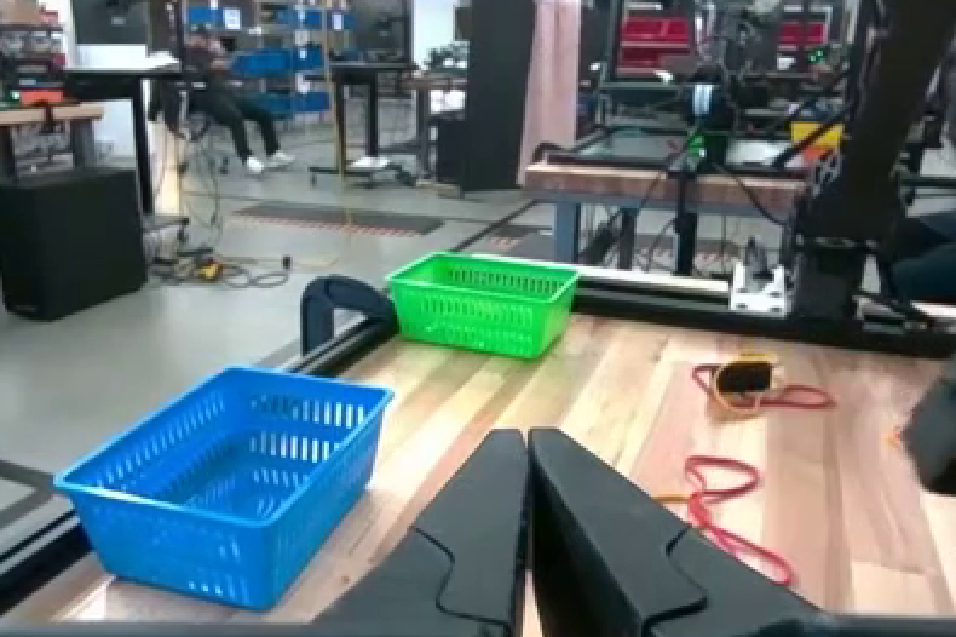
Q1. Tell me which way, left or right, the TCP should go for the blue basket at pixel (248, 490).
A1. Confirmed: left.

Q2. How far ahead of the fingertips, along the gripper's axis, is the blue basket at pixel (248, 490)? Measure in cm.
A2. That'd be 30.0 centimetres.

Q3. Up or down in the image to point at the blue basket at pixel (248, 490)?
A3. Go down.

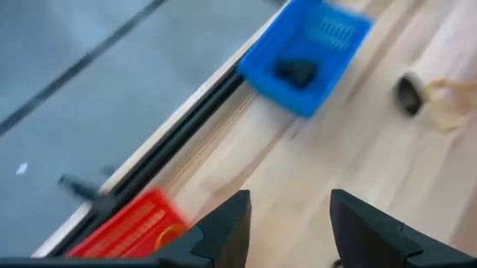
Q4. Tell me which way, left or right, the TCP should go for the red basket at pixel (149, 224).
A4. Confirmed: left.

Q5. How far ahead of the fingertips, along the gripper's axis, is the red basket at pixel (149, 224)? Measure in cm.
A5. That'd be 16.3 centimetres.

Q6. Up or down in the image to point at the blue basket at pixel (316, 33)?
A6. Go up.

